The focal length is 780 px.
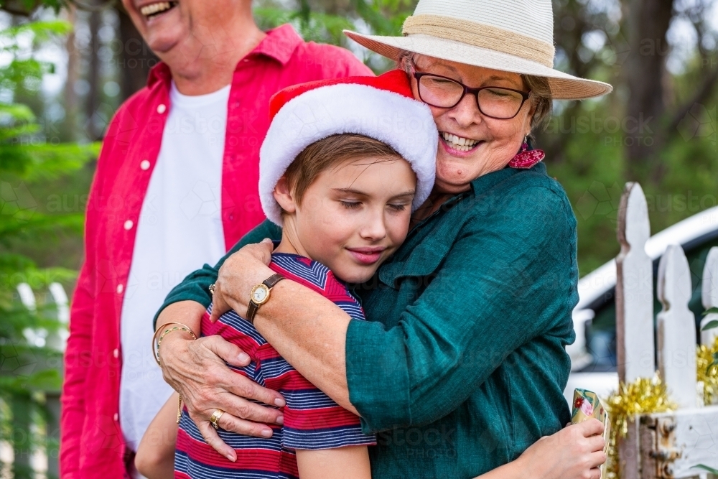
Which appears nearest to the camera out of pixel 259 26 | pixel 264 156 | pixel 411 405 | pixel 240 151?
pixel 411 405

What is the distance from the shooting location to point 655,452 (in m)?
2.63

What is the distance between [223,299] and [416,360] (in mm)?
533

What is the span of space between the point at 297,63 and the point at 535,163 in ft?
3.51

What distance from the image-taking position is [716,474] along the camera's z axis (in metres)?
2.66

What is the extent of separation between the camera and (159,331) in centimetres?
206

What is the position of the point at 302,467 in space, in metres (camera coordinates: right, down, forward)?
(-0.12, 0.47, 1.60)

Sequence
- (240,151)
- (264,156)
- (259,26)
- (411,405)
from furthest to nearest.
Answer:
(259,26) > (240,151) > (264,156) > (411,405)

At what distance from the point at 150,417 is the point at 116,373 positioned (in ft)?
0.67

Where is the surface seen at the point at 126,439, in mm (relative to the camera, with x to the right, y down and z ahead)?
(-773, 664, 2590)

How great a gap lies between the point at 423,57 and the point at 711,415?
1714mm

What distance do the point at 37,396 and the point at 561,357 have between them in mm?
3266

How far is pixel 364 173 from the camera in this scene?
5.71 feet

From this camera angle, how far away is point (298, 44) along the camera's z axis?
8.82 ft

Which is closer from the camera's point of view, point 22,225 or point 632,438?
point 632,438

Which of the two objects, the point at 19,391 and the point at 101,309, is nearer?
the point at 101,309

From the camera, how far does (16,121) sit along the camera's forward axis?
5.63m

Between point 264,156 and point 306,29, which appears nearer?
point 264,156

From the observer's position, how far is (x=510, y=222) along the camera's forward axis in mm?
1671

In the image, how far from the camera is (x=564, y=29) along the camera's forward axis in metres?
13.2

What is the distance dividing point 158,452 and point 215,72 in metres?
1.29

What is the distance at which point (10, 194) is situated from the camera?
28.7 ft

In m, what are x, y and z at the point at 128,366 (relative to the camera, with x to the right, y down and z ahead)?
(-0.76, 0.42, 2.58)
